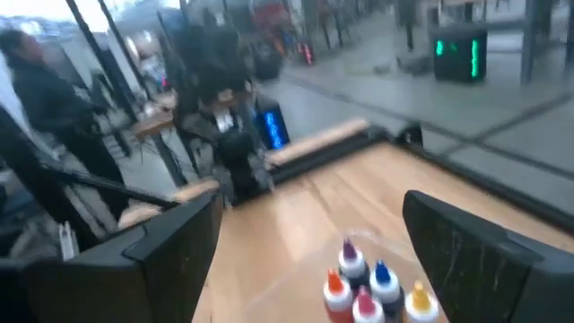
remaining fingertip advance to the tray at (x=290, y=303): 21cm
gap fingertips the small food coloring bottle at (x=353, y=268): 23cm
the tray at (x=290, y=303) vert. offset from the gripper axis, wrist cam: 27cm down
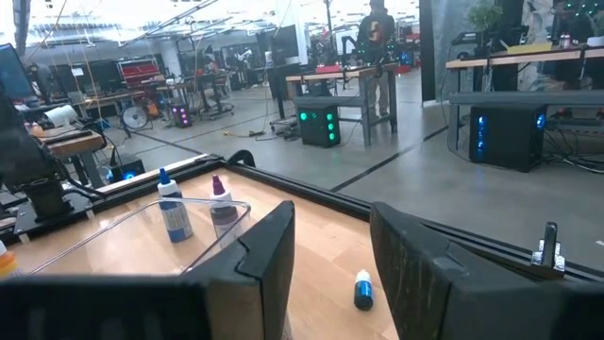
remaining fingertip advance to the small bottle at (x=363, y=289): 15cm
the small bottle at (x=363, y=289) vert. offset from the gripper axis, wrist cam: 17cm down
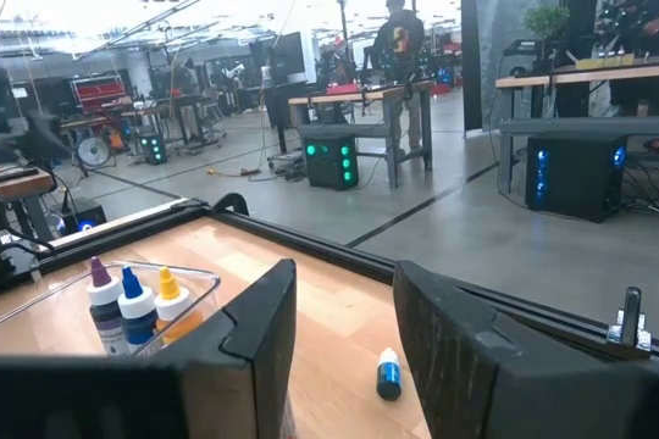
remaining fingertip advance to the blue bottle at (x=137, y=300): 17cm
the small bottle at (x=175, y=300) vert. offset from the gripper axis, wrist cam: 11cm down
